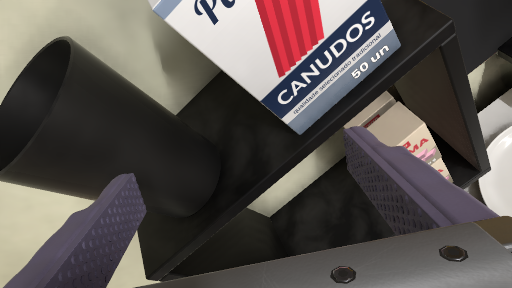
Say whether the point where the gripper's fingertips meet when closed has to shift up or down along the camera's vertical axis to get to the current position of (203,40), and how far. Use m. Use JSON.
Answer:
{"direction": "up", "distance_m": 0.071}

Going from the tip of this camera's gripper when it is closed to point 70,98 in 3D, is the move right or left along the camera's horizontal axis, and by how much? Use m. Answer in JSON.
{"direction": "left", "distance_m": 0.099}

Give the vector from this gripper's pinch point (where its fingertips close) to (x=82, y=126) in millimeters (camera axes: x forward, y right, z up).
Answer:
(23, -96, 25)

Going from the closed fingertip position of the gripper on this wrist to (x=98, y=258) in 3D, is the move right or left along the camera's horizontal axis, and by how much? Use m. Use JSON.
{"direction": "left", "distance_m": 0.052}

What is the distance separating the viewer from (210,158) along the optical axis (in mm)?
305

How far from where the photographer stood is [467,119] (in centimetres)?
34.3

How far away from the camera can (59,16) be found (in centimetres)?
28.2

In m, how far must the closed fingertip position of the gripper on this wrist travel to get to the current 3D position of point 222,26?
0.079

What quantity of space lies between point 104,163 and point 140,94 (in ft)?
0.194

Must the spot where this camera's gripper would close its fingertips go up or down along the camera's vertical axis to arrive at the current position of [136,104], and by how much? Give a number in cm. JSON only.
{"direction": "up", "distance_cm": 4.2}

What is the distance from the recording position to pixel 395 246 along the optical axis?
0.229 feet

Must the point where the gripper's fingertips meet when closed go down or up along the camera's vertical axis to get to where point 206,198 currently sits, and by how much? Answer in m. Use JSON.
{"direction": "down", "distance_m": 0.033}

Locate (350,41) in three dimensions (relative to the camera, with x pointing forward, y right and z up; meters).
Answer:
(0.232, 0.063, 0.068)

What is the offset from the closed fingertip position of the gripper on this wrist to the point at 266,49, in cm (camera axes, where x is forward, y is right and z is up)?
(2.5, 1.4, 7.2)

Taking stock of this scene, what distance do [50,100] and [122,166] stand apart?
0.099 m

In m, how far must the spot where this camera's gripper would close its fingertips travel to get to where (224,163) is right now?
0.131

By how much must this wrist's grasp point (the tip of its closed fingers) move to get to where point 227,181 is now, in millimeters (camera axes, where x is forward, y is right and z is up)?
(119, -17, -18)

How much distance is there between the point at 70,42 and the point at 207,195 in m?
0.157

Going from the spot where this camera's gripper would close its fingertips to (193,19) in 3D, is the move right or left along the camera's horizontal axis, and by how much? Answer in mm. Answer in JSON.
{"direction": "left", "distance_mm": 25}

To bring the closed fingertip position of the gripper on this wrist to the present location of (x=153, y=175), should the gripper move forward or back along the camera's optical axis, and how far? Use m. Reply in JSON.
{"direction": "forward", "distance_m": 0.071}
